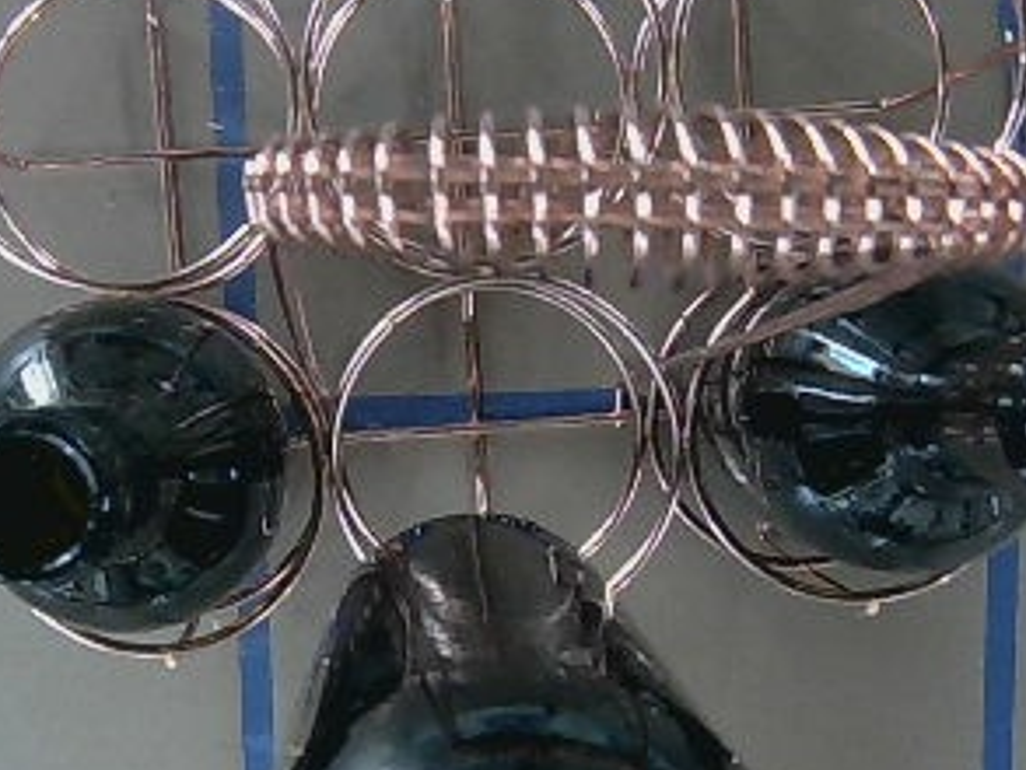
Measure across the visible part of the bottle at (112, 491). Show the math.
Actual span ≈ 7.2 cm
Edge pixels: (75, 625), (165, 301)
Span in the image = sqrt((165 - 75)^2 + (625 - 301)^2) = 336 px
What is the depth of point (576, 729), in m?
0.198
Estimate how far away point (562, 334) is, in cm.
50.0
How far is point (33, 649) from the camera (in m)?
0.510
